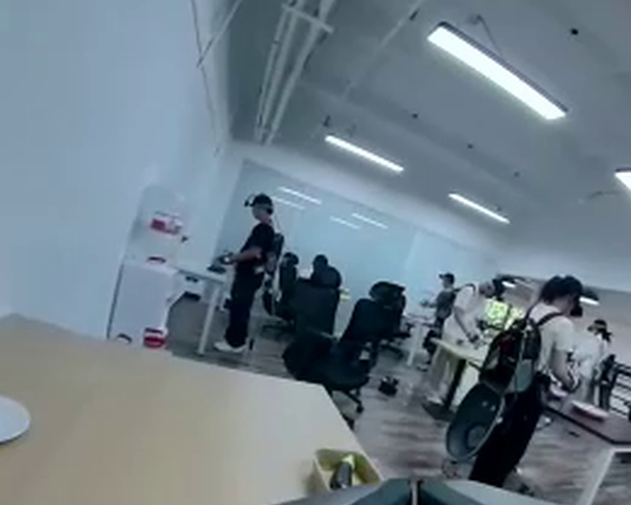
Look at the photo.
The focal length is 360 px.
**Question:** Distance of the tray at (340, 467) from the lens?
**Answer:** The tray at (340, 467) sits about 0.61 m away.

**Question:** Give me the depth of the spot at (251, 190).
**Answer:** Approximately 5.19 m.

**Question:** what depth is the spot at (423, 185) at
**Answer:** I'd say 5.12 m.

